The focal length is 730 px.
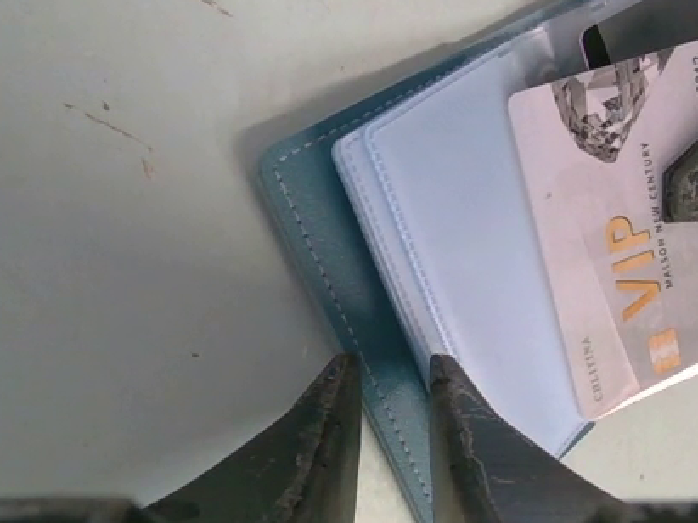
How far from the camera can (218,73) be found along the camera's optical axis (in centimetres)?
13.7

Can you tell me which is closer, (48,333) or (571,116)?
(48,333)

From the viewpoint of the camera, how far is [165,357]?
0.438 feet

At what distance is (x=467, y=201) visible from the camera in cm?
15.6

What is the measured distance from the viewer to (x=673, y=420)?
0.213 meters

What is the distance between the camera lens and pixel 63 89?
124 mm

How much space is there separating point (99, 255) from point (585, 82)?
113 mm

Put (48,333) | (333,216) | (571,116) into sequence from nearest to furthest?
(48,333) < (333,216) < (571,116)

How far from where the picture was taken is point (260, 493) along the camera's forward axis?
0.080 metres

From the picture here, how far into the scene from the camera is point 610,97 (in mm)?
170

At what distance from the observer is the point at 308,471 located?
87 mm

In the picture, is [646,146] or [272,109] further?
[646,146]

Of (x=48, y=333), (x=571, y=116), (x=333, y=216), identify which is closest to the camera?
(x=48, y=333)

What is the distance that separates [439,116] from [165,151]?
55mm

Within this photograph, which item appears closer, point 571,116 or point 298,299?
point 298,299

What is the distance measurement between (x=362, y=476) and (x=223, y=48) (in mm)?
91

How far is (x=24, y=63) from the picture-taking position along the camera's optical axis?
4.74 inches

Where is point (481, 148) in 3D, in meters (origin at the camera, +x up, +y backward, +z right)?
(0.025, -0.158, 0.029)

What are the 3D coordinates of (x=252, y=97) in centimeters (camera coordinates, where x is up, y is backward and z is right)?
(3.1, -14.1, -1.8)

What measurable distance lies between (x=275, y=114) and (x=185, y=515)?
0.089 metres

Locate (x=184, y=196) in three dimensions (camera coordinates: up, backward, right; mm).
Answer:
(12, -134, -29)

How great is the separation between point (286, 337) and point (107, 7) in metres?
0.067

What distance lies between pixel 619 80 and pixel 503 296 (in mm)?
59
